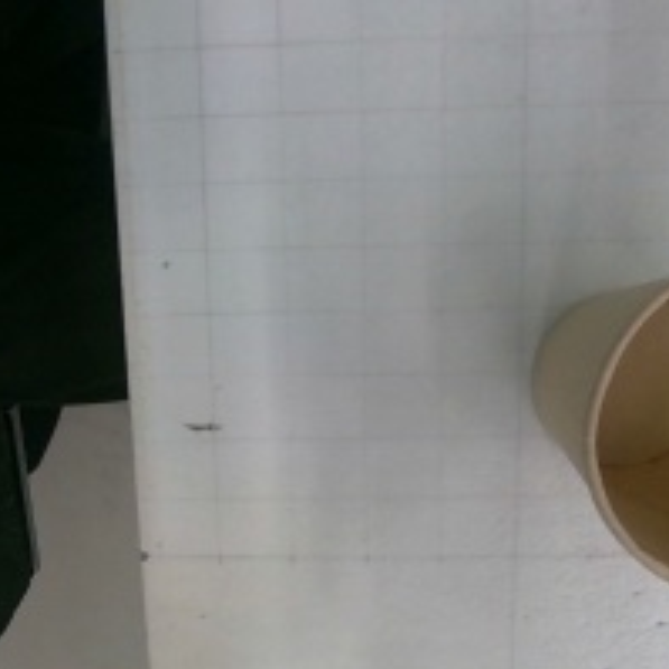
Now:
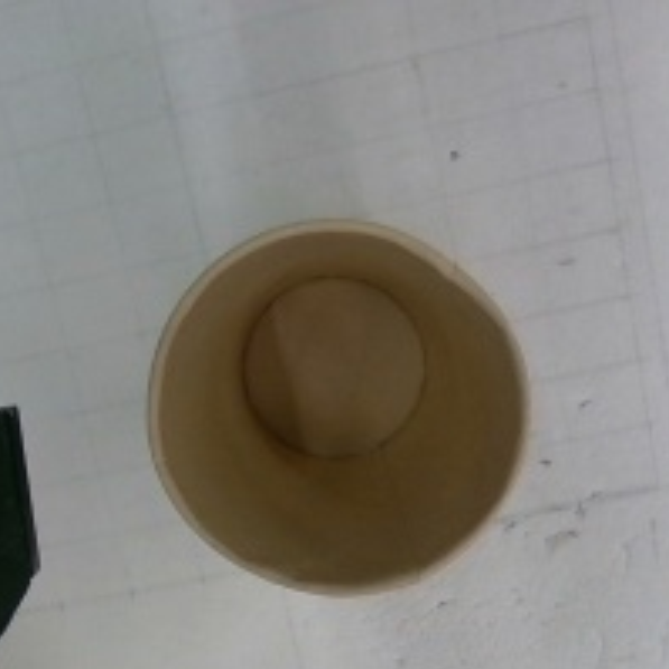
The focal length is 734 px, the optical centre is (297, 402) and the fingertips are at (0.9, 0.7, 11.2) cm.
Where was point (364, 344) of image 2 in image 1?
[658, 363]
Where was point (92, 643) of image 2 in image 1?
[314, 600]
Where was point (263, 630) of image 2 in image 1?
[484, 617]
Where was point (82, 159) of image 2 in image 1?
[425, 130]
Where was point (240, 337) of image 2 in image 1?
[540, 338]
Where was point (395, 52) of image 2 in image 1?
out of view
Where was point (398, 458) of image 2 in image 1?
out of view
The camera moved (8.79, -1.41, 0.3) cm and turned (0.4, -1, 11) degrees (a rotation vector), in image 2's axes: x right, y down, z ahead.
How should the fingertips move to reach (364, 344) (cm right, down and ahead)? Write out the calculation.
Match in image 1: (658, 363)
Lens distortion: small
With the camera's turn undone = (658, 363) rotated by (-0.4, 1, -11) degrees = (660, 298)
Shift in x = 660 - 364 = 296 px
Pixels from centre = 660 - 297 = 363 px
Depth = (focal length * move right - pixels from centre * move ahead) / shift = (734 * 8.79 - 363 * 0.3) / 296 = (6451.86 - 108.9) / 296 = 6342.96 / 296 = 21.4 cm
Right of the camera = (x - centre x) * depth / focal length = (364 - 297) * 21.4 / 734 = 2.0 cm
Down from the camera = (y - centre y) * depth / focal length = (344 - 402) * 21.4 / 734 = -1.7 cm
From the fingertips = (right, down, depth) - fingertips = (2.0, -1.7, 21.4) - (0.9, 0.7, 11.2) = (1.1, -2.4, 10.2) cm
Would the fingertips close on that exact spot? no
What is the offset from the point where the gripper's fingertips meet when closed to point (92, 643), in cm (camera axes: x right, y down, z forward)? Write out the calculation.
Match in image 1: (314, 600)
Lens distortion: small
With the camera's turn undone = (314, 600) rotated by (-0.4, 1, -11) degrees = (365, 598)
Shift in x = 365 - 92 = 273 px
Pixels from centre = 365 - 297 = 68 px
Depth = (focal length * move right - pixels from centre * move ahead) / shift = (734 * 8.79 - 68 * 0.3) / 273 = (6451.86 - 20.4) / 273 = 6431.46 / 273 = 23.6 cm
Right of the camera = (x - centre x) * depth / focal length = (92 - 297) * 23.6 / 734 = -6.6 cm
Down from the camera = (y - centre y) * depth / focal length = (643 - 402) * 23.6 / 734 = 7.7 cm
From the fingertips = (right, down, depth) - fingertips = (-6.6, 7.7, 23.6) - (0.9, 0.7, 11.2) = (-7.5, 7.0, 12.4) cm
Would the fingertips close on that exact spot? no
